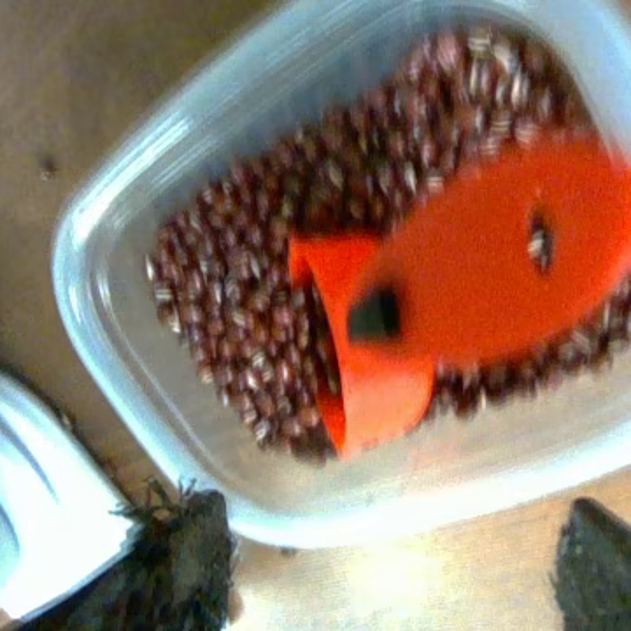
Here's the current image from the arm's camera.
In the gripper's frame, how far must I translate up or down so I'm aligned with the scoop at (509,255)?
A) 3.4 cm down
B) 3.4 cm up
B) 3.4 cm up
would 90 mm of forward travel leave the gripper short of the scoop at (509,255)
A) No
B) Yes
A) No
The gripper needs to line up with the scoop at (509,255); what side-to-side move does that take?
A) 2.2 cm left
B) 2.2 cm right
B) 2.2 cm right
